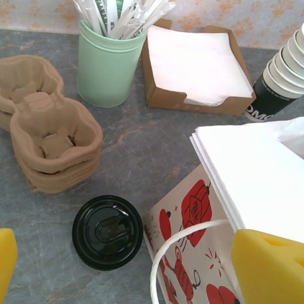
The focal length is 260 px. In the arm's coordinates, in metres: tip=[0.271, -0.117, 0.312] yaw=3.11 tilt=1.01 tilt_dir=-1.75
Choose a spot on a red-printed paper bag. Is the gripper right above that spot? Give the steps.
Red-printed paper bag: at (190, 210)
Where the gripper would land: (76, 284)
Offset right in the picture ≈ 0.089 m
Offset up in the picture ≈ 0.053 m
Picture right, in the arm's axes = (cos(yaw), sin(yaw)) = (cos(3.11), sin(3.11)) = (-1.000, 0.032)
Picture up, in the arm's axes = (-sin(yaw), cos(yaw)) = (-0.032, -1.000)
Move = offset right × picture right + offset up × picture up = 0.089 × (-1.000, 0.032) + 0.053 × (-0.032, -1.000) = (-0.091, -0.050) m
New position = tip + move = (0.271, -0.117) + (-0.091, -0.050) = (0.180, -0.167) m
Distance to move = √((-0.091)² + (-0.050)²) = 0.104 m
Lined up (within 0.02 m)? 0.104 ≥ 0.02, so no
